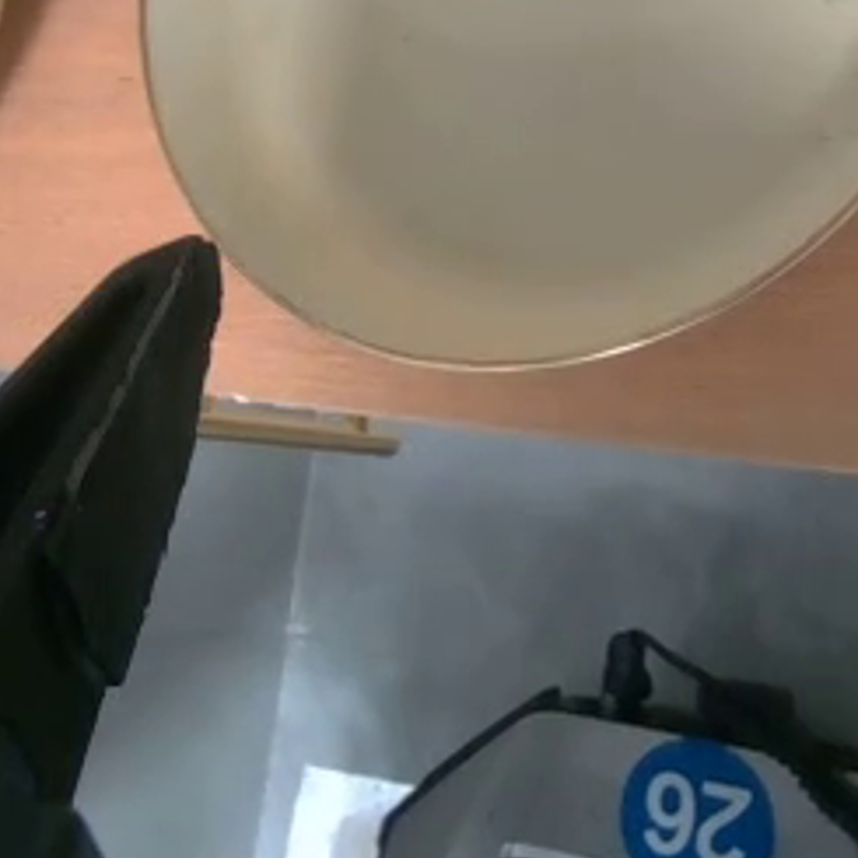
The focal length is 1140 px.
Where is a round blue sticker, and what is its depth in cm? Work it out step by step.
Location: (695, 796)
Edge pixels: (621, 821), (772, 821)
Size in pixels = 772 - 621 = 151 px
Real size ≈ 9.9 cm
Distance = focal length × real size / size in pixels = 1140 × 9.9 / 151 = 74.7 cm
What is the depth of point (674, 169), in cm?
19.9
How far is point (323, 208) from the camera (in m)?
0.21
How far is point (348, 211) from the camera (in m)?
0.21
